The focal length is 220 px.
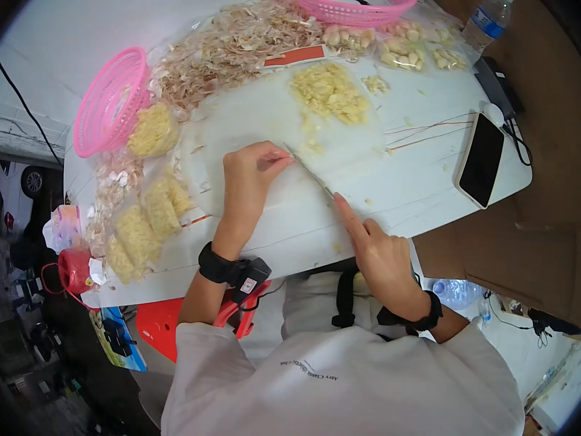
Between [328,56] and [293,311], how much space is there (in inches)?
18.92

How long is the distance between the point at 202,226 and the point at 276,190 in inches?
5.24

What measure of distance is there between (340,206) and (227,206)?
5.40 inches

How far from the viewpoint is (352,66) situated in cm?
30.3

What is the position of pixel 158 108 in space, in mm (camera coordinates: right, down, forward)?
(-222, -183, 292)

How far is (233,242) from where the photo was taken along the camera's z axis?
0.268 meters

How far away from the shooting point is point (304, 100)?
0.306m

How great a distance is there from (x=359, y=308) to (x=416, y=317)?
0.404 feet

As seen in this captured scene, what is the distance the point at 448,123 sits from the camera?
0.278 meters

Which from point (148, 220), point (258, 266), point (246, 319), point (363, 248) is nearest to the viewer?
point (363, 248)

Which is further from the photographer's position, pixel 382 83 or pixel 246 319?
pixel 246 319

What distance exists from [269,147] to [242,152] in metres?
0.039

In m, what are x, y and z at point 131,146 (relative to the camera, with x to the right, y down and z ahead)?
(-0.274, -0.122, 0.298)

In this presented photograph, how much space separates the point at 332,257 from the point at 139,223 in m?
0.312

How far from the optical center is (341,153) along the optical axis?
30.3 cm

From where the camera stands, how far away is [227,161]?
24.8cm

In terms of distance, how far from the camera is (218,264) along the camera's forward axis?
0.274 meters

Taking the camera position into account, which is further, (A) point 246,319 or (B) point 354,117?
(A) point 246,319

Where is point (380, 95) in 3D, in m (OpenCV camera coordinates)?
(0.143, -0.195, 0.294)

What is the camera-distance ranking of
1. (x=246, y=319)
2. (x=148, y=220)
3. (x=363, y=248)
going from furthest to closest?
1. (x=246, y=319)
2. (x=148, y=220)
3. (x=363, y=248)

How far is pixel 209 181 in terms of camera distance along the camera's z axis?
329 millimetres

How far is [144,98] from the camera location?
0.316 meters
